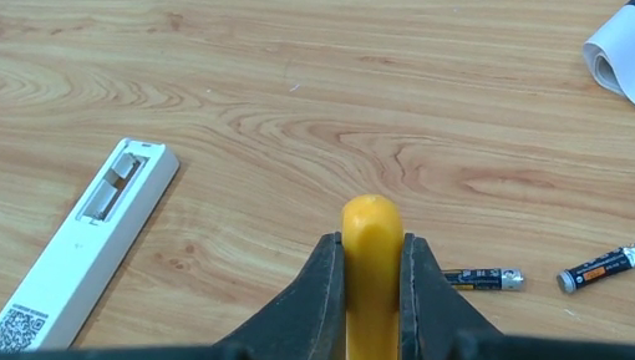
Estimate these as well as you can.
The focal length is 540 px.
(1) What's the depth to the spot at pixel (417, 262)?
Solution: That's 11.9 centimeters.
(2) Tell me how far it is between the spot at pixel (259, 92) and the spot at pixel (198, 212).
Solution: It comes to 9.8 centimeters.
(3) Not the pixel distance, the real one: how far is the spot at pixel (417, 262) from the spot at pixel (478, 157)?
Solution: 19.0 centimeters or so.
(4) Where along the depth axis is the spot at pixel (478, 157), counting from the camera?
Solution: Around 29.4 centimeters.
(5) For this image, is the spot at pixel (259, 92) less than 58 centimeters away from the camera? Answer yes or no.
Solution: yes
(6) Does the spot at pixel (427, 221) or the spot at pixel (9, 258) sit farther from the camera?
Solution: The spot at pixel (9, 258), it's more distant.
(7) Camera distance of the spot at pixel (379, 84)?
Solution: About 34.7 centimeters.
